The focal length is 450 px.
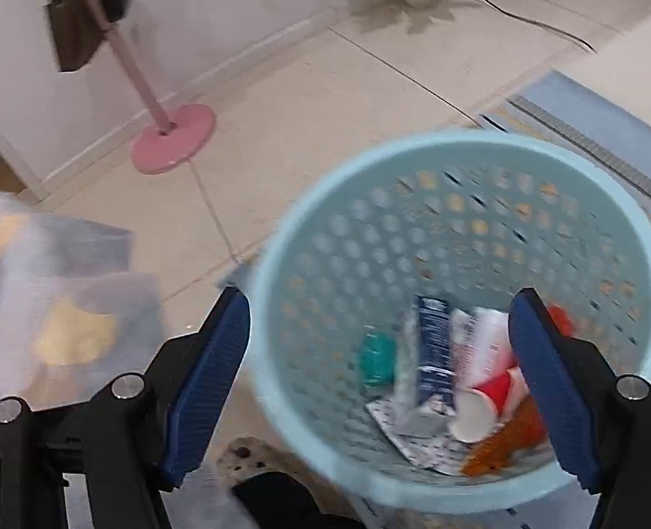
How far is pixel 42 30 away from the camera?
4.159 feet

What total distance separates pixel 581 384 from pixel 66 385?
8.81 inches

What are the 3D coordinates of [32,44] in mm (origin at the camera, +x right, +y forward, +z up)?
(-1141, 1284, 744)

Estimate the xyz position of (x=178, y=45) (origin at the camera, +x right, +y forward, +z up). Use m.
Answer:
(-0.614, 1.578, 0.837)

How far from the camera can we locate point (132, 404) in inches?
3.06

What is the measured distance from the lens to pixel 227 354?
0.106 metres

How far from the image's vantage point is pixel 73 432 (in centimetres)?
7.5

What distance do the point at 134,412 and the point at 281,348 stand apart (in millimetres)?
214

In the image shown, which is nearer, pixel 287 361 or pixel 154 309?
pixel 154 309

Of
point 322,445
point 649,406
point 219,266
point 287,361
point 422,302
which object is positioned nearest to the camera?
point 649,406

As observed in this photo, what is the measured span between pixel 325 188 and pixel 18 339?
9.47 inches

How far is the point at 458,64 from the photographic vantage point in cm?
139.7

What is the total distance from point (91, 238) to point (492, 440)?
1.198ft

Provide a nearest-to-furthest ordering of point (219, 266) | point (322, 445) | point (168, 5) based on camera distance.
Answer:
point (322, 445), point (219, 266), point (168, 5)

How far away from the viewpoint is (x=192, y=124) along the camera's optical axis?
160.0cm

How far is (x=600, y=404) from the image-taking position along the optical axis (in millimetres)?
71

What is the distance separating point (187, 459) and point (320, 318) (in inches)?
10.79

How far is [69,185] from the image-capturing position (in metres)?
1.707

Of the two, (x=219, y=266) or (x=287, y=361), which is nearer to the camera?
(x=287, y=361)

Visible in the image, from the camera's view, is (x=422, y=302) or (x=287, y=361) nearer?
(x=287, y=361)

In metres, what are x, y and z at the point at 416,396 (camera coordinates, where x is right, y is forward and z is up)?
(0.077, 0.384, -0.119)

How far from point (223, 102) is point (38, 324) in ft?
5.245

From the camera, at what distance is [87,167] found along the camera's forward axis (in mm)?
1728
